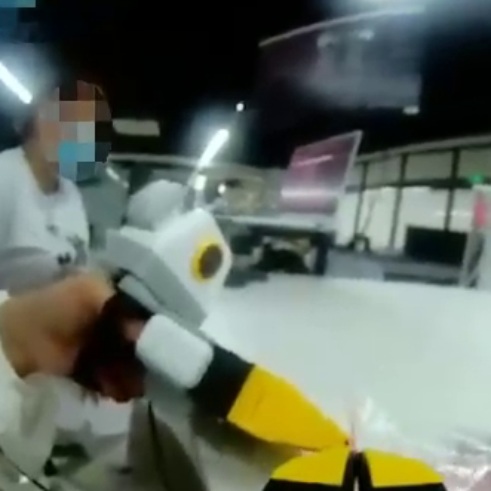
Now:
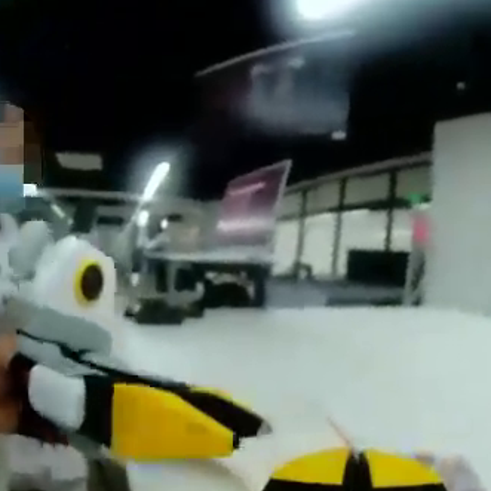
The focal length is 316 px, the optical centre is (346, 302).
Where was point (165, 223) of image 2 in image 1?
[222, 188]
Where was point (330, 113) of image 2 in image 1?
[401, 87]
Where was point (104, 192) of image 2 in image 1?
[160, 156]
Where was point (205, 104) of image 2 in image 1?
[270, 72]
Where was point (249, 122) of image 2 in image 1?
[317, 92]
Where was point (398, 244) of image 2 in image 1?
[457, 224]
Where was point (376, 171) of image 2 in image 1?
[438, 149]
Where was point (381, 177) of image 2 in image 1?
[444, 155]
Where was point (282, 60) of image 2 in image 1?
[351, 31]
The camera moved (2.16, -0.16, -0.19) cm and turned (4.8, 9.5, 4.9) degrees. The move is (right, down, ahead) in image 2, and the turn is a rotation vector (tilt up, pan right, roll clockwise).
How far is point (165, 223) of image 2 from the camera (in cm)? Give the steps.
Match in image 1: (222, 188)
Lens distortion: too large to triangulate
Depth ≈ 445.9 cm
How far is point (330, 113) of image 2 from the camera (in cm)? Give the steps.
Match in image 1: (401, 87)
Lens distortion: too large to triangulate
Depth ≈ 65.9 cm
